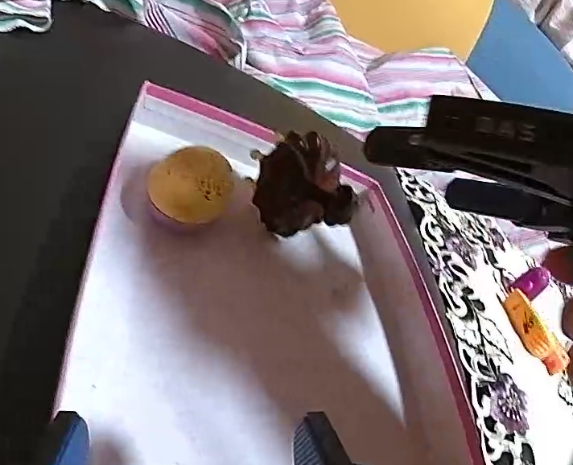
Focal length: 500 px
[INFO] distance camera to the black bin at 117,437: not visible
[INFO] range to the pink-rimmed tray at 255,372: 8.3 inches
